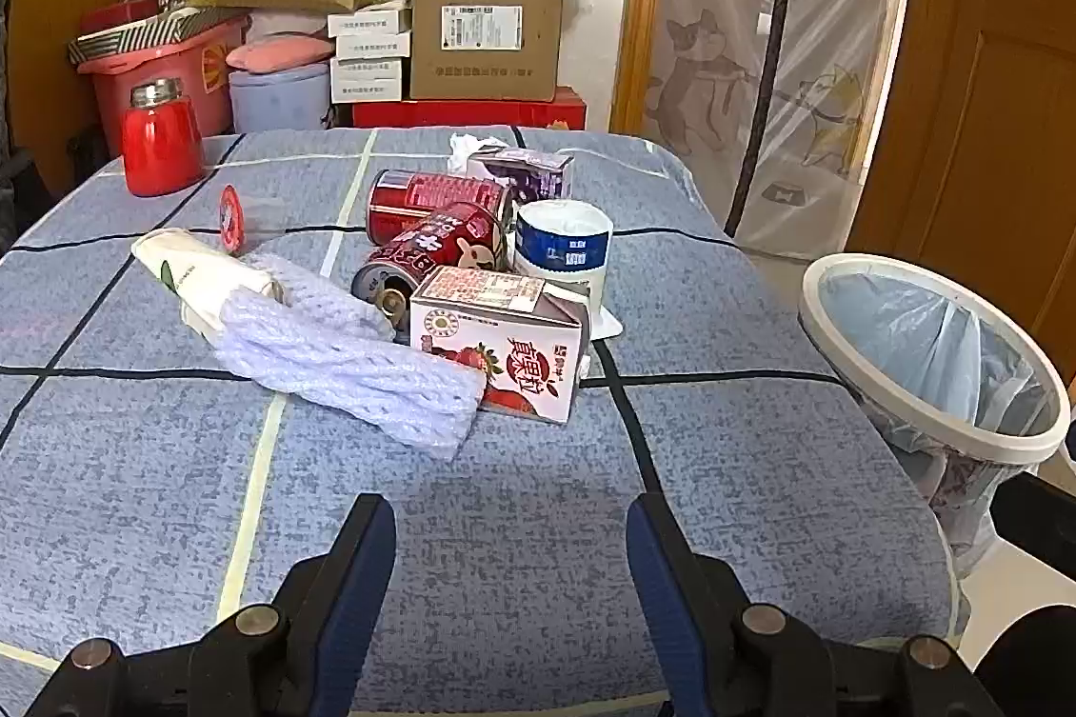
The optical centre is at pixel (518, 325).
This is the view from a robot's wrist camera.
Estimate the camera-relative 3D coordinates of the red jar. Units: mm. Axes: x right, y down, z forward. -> (-322, -196, 433)
